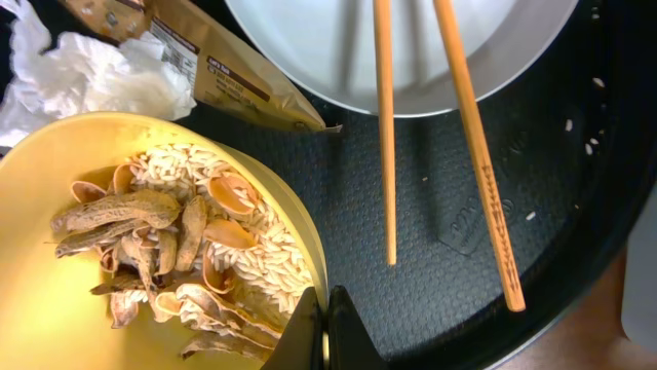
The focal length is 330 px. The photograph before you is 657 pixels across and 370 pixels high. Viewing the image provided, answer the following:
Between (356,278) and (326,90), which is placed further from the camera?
(356,278)

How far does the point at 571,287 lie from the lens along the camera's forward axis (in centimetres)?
19.3

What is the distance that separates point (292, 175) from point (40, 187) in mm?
106

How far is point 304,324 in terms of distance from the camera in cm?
7.1

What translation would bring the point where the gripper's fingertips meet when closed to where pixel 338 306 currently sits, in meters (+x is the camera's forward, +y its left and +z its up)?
(-0.017, -0.003, 0.005)

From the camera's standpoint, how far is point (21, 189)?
10.9 cm

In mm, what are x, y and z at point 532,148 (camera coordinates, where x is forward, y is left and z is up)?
(194, -119, 22)

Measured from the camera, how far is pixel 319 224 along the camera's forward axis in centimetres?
18.9

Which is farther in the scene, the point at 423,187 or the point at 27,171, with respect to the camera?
the point at 423,187

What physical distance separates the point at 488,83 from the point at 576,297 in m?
0.13

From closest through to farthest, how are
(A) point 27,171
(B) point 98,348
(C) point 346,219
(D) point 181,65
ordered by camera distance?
(A) point 27,171 → (B) point 98,348 → (D) point 181,65 → (C) point 346,219

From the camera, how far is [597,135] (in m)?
0.20

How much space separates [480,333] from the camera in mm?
204

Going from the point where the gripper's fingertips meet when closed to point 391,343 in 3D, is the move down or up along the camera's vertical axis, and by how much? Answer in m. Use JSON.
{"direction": "down", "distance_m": 0.064}

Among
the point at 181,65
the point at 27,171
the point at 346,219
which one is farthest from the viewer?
the point at 346,219

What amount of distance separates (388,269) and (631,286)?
0.524ft

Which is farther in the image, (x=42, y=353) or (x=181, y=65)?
(x=181, y=65)

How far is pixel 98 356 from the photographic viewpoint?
5.09 inches

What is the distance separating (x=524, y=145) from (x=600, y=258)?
0.08 m

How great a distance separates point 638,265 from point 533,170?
0.310ft

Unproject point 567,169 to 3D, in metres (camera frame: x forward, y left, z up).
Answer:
(0.198, -0.143, 0.010)

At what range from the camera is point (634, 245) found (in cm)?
20.7

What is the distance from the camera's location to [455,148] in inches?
7.47

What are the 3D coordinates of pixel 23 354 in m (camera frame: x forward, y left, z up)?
(0.115, 0.106, -0.058)

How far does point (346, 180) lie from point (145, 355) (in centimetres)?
12.3

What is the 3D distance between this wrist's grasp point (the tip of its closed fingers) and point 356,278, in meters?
0.10

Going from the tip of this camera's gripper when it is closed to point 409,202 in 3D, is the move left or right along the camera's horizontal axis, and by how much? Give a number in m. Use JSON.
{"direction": "right", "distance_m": 0.047}
